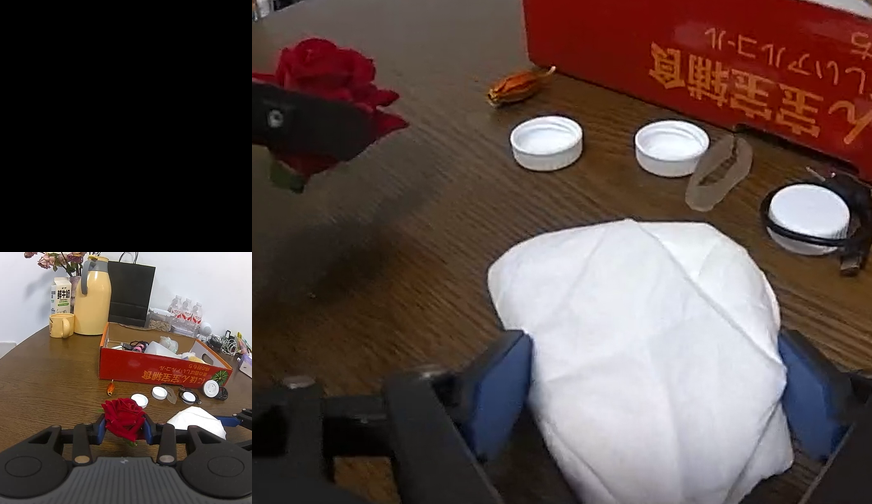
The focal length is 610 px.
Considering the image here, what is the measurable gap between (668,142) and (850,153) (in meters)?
0.07

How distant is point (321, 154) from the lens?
178 mm

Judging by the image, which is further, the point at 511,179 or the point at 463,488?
the point at 511,179

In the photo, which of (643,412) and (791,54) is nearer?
(643,412)

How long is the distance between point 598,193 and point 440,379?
0.478ft

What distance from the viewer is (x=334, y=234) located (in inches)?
9.06

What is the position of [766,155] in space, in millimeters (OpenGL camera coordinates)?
(85, 40, -241)

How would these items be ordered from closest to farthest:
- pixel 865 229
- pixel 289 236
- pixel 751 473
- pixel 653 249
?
pixel 751 473, pixel 653 249, pixel 865 229, pixel 289 236

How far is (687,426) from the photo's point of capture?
0.11 metres

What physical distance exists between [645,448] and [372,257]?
0.459 feet

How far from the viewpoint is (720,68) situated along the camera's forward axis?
24.1 centimetres

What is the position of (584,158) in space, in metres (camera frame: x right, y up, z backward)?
(0.009, 0.038, -0.252)

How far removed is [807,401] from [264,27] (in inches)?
20.25

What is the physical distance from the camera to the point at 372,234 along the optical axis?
0.23 meters

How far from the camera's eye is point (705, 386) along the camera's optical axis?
0.380 ft

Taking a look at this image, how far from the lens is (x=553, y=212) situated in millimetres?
228

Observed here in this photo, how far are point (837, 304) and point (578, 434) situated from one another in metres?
0.11

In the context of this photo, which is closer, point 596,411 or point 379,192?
point 596,411

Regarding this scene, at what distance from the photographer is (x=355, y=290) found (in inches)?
8.07

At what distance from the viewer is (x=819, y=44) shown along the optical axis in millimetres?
201

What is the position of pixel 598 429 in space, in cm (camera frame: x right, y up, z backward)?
(0.6, -3.5, -11.5)

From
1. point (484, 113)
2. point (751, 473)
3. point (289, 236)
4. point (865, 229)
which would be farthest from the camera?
point (484, 113)

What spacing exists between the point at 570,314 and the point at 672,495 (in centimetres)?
4.5
